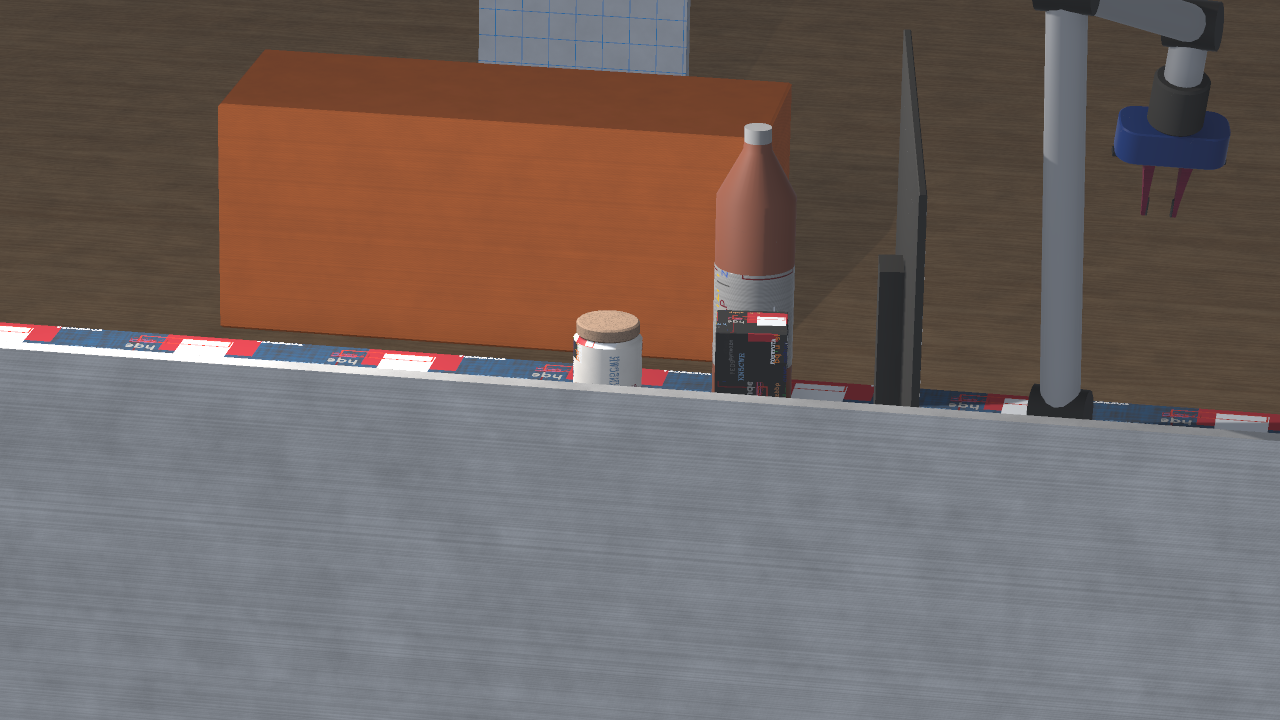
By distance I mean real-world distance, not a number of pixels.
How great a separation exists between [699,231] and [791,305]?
1961 millimetres

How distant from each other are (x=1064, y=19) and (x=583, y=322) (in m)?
0.666

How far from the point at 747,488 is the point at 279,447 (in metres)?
0.454

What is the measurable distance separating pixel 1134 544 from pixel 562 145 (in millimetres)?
2850

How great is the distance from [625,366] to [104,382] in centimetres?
73.9

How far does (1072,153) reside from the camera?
5135mm

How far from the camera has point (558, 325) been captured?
7.586m

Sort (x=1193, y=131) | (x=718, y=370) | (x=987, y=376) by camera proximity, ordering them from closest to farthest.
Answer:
(x=718, y=370) < (x=1193, y=131) < (x=987, y=376)

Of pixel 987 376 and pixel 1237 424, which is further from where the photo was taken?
pixel 987 376

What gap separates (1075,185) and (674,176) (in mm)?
2359

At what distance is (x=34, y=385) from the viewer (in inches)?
191.68

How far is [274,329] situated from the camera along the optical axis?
7.663 m

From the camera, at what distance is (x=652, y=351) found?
24.855 feet

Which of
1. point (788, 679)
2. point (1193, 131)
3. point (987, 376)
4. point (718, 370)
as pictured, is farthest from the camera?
point (987, 376)

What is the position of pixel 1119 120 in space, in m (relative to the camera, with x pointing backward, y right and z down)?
(-5.645, 0.535, -0.267)

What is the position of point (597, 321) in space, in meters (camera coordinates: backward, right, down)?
(-5.412, -0.045, -0.041)

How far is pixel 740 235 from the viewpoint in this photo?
5491 mm

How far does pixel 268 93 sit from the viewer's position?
7609 mm

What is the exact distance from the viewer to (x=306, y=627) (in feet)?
16.105

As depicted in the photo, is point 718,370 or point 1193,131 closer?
point 718,370

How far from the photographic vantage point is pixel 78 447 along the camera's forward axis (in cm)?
488.3

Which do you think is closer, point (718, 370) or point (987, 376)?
point (718, 370)

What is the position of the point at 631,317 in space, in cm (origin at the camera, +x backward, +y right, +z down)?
(-542.5, -0.9, -4.6)
